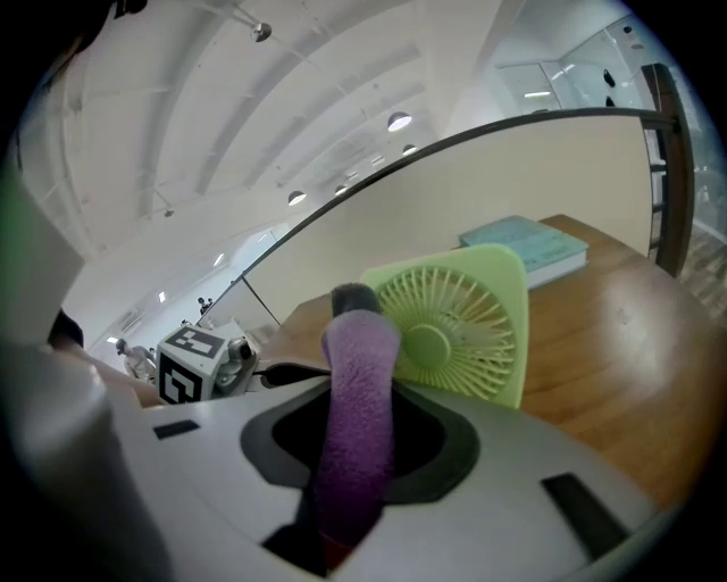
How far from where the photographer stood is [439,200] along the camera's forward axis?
15.34 inches

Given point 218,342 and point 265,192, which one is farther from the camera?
point 265,192

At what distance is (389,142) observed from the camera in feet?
12.832

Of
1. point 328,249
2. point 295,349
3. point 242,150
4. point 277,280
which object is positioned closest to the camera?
point 295,349

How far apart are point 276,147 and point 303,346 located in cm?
456.9

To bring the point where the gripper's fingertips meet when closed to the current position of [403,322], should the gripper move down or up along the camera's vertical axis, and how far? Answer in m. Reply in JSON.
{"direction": "up", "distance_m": 0.029}

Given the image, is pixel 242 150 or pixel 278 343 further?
pixel 242 150

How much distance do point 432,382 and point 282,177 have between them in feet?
18.069

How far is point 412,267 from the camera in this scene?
0.387 feet

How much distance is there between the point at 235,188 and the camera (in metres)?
3.206

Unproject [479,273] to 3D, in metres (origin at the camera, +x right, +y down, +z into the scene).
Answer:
(0.066, -0.010, 0.088)

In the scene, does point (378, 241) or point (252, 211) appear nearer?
point (378, 241)

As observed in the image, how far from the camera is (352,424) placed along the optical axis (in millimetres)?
70

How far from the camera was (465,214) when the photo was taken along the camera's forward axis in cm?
38.6

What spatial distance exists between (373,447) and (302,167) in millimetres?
5551

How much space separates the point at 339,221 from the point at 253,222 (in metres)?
4.588

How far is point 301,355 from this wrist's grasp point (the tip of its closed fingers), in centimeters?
32.8

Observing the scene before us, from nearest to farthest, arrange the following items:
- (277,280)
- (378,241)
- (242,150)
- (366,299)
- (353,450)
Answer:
(353,450) < (366,299) < (378,241) < (277,280) < (242,150)

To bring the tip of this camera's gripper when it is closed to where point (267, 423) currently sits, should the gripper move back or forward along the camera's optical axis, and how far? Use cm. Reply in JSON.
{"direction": "back", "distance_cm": 5.7}

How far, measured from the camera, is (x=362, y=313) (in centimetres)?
10.3

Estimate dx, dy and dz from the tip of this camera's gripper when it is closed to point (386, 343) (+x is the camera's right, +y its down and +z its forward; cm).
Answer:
(1.9, -2.3, -1.1)

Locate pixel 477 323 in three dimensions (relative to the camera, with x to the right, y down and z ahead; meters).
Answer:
(0.068, 0.019, 0.092)

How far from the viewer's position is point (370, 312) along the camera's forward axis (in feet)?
0.347

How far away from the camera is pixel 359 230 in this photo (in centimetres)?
49.7

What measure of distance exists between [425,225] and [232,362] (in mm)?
490

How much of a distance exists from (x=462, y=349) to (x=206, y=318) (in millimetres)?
1831

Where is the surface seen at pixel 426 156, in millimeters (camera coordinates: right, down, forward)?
(150, -331, 342)
